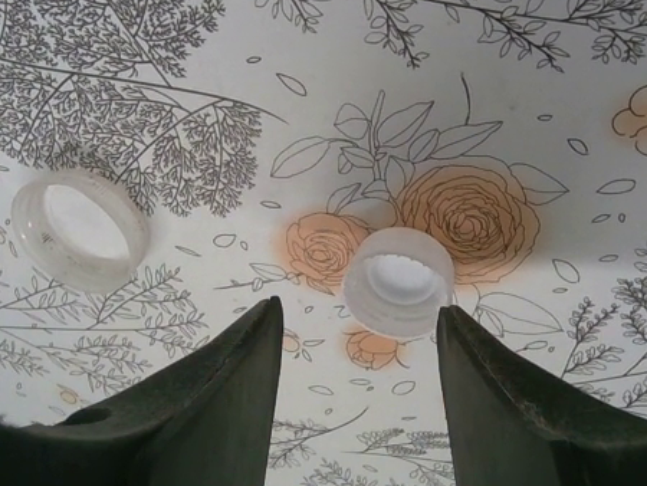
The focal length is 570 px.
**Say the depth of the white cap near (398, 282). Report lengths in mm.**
157 mm

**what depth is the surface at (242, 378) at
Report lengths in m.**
0.102 m

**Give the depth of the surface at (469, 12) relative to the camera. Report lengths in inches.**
4.9 in

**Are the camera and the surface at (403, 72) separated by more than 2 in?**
Yes

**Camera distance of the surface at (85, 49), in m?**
0.156 m

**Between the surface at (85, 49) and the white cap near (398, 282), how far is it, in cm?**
10.6 cm

